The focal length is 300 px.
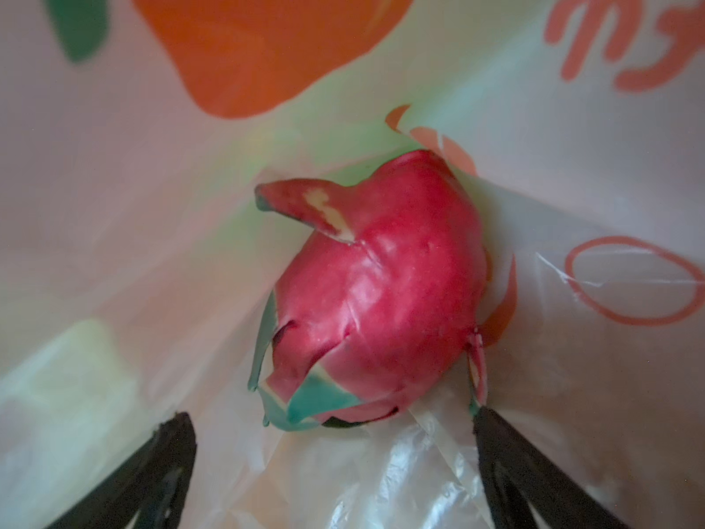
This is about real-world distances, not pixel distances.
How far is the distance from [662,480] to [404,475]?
9.4cm

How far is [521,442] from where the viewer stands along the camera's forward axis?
80 millimetres

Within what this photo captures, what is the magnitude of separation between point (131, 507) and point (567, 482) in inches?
3.77

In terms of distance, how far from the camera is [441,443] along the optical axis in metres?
0.140

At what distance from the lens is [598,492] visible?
0.099 metres

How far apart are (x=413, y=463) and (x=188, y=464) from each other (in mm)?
104

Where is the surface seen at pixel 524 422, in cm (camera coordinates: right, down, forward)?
(6.6, 5.7, 12.0)

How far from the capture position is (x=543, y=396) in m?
0.118

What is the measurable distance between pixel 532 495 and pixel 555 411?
0.173 feet

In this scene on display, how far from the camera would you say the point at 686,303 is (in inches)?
3.87

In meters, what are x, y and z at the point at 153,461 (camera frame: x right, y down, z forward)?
(-0.049, 0.046, 0.072)

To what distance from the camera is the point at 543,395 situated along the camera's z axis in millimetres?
118

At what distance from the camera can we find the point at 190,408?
0.585ft

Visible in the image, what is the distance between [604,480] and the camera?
9.9cm

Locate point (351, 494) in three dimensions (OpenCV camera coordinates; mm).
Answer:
(-1, 118, 166)

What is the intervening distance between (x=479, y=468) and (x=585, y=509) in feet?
0.126

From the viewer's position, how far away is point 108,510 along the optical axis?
0.191 ft

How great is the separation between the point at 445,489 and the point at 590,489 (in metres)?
0.054
